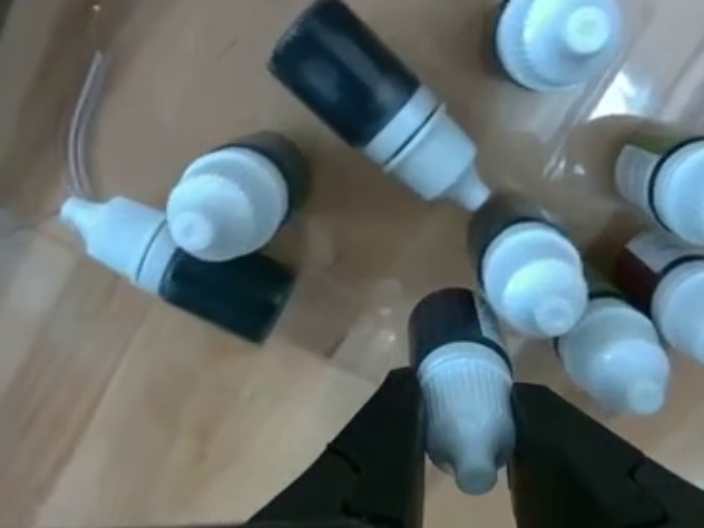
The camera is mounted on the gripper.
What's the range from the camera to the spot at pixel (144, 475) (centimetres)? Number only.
17.2
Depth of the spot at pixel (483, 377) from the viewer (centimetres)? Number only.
9.9
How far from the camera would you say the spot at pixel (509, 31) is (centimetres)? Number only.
9.5
